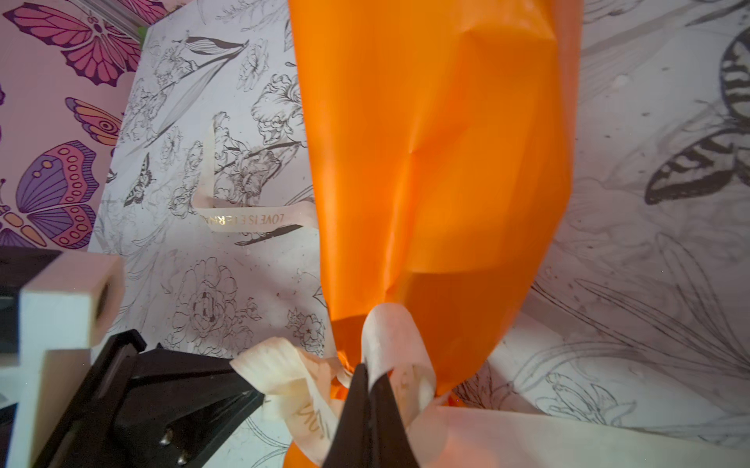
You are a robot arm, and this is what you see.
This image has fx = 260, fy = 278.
Prompt: What is the depth of the cream lettered ribbon at 230,218 relative to the bright orange paper at 438,85, as seen from the camera: farther or closer? Return JSON.
Response: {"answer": "farther"}

Prompt: Which horizontal direction does the bright orange paper at 438,85 take toward the cream lettered ribbon at 230,218 in this image, right or left? Return JSON.
Response: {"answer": "left"}

Prompt: Starting at the bright orange paper at 438,85 in the picture, would you move down or up to reach the cream lettered ribbon at 230,218? Return JSON.
Response: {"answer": "down"}

